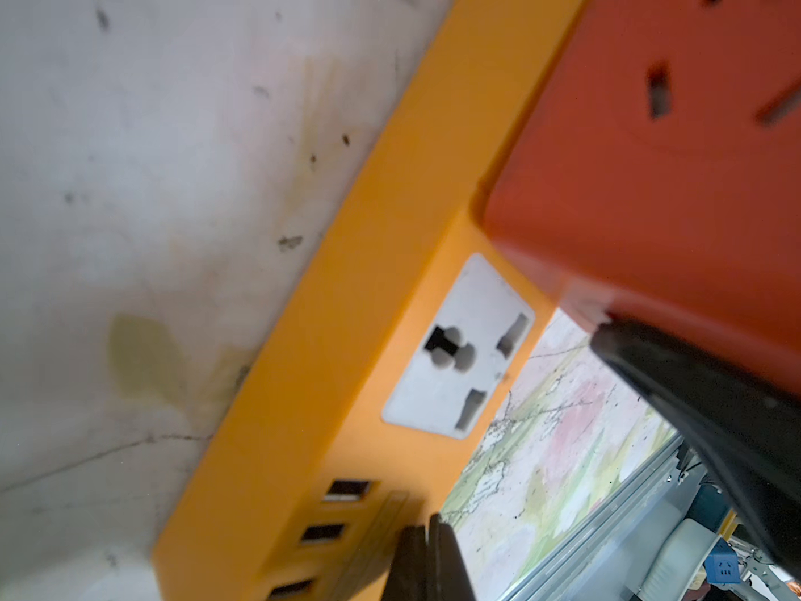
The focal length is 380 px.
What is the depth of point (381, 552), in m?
0.089
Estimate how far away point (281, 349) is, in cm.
7.8
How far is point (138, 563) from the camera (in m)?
0.086
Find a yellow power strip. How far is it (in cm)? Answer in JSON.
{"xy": [336, 355], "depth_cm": 7.0}
